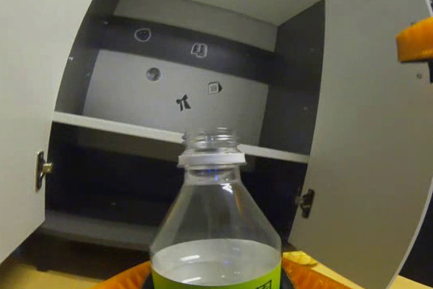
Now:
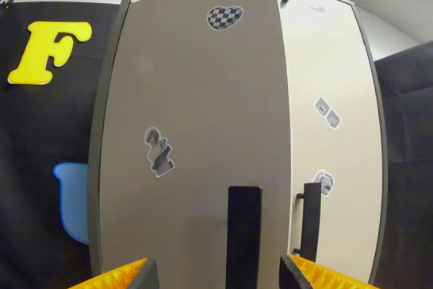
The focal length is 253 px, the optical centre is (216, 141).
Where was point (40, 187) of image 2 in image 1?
hidden
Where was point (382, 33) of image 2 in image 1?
hidden
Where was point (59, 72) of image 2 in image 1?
out of view
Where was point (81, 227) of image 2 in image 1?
hidden
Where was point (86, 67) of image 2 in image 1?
out of view
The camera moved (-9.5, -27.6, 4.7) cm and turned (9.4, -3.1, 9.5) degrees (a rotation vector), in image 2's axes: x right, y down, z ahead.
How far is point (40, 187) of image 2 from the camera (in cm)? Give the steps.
Match in image 1: hidden, so can't triangulate
Estimated depth ≈ 71.2 cm
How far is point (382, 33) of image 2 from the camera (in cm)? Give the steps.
Match in image 1: hidden, so can't triangulate
Estimated depth ≈ 190.6 cm
